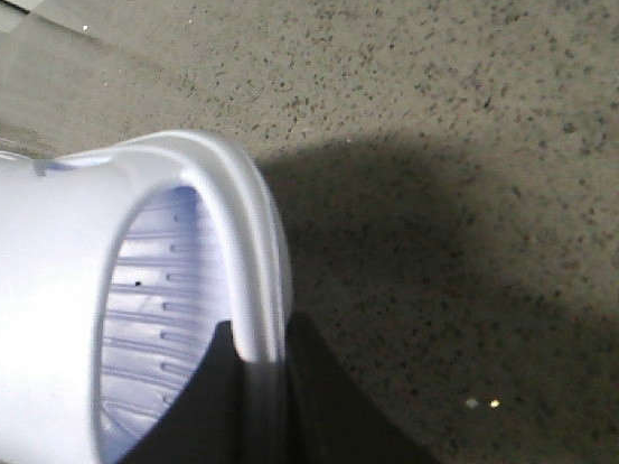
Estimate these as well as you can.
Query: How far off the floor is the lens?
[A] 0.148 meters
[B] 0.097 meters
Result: [A] 0.148 meters
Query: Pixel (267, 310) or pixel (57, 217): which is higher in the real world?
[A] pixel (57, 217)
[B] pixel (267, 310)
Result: [A] pixel (57, 217)
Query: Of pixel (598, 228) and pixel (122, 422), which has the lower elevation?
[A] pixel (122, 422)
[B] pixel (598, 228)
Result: [B] pixel (598, 228)
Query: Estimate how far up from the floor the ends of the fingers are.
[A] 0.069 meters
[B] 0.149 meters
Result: [A] 0.069 meters
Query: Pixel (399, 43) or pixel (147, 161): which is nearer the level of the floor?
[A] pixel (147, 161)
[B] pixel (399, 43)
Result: [B] pixel (399, 43)
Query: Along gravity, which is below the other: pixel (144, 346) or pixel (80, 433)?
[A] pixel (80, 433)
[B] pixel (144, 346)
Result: [B] pixel (144, 346)
